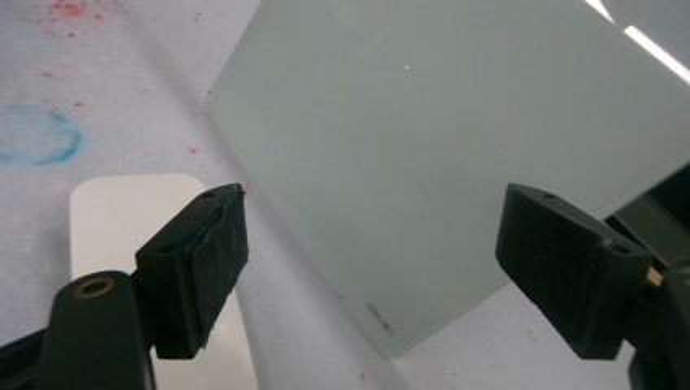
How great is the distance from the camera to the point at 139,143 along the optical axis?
221 millimetres

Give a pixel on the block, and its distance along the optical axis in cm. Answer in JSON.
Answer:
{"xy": [122, 220], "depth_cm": 17.3}

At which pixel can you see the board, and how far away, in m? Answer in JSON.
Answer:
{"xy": [454, 147], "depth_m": 0.167}

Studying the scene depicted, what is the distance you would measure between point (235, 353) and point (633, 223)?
1561mm

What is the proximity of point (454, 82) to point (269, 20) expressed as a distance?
12.2 centimetres

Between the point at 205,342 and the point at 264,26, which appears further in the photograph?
the point at 264,26

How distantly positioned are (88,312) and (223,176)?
0.18m

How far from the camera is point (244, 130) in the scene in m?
0.24

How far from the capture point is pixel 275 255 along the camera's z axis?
0.21 metres

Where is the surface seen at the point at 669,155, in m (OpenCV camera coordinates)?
(0.119, -0.014, 0.128)

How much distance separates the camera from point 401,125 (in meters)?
0.18

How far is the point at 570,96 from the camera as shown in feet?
0.46

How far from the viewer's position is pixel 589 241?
0.233 feet

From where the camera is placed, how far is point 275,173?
0.746 ft

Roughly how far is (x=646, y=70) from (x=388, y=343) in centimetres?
17.2

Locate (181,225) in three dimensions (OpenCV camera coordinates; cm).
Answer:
(-3.5, 0.7, 7.6)

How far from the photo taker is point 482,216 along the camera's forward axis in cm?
16.5

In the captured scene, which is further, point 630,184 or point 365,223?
point 365,223

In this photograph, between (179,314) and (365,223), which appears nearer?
(179,314)
